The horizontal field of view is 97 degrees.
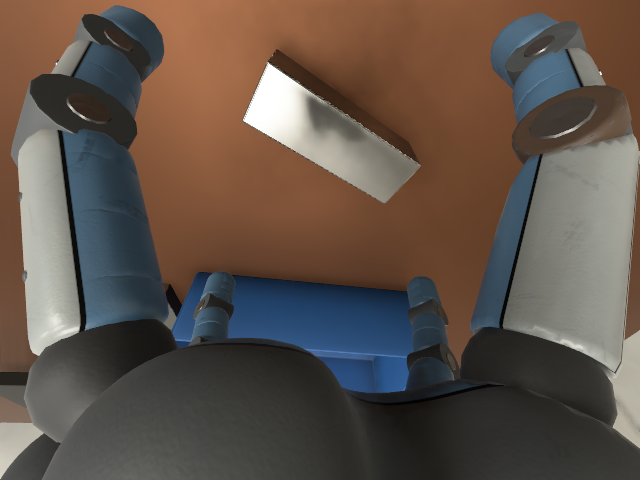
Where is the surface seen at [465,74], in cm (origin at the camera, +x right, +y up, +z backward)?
(12.6, 14.4, -24.5)

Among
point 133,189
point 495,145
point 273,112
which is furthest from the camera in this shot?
point 495,145

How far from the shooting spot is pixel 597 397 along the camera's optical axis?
4.4 cm

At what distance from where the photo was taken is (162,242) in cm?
38.5

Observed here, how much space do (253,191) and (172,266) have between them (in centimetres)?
19.2

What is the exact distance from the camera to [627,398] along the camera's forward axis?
2.269 meters

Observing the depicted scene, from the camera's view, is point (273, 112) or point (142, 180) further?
point (142, 180)

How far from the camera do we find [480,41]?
229mm

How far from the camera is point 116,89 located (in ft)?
0.263

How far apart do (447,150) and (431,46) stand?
0.098 meters

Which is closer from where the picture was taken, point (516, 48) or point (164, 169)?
point (516, 48)

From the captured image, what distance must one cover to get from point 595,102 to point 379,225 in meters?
0.296

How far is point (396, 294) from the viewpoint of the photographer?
441 mm

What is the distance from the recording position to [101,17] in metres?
0.092

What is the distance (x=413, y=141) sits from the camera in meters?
0.286

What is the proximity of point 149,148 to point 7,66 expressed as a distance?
0.119 m

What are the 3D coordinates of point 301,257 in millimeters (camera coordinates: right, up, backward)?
(-26, -25, -402)

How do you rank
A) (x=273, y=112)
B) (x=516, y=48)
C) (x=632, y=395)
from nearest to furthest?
(x=516, y=48), (x=273, y=112), (x=632, y=395)

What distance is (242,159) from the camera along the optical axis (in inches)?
11.84

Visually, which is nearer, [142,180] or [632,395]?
[142,180]

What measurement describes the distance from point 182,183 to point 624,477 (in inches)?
14.12

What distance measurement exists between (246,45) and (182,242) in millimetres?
257

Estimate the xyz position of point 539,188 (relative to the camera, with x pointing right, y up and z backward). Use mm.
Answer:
(48, 11, -62)
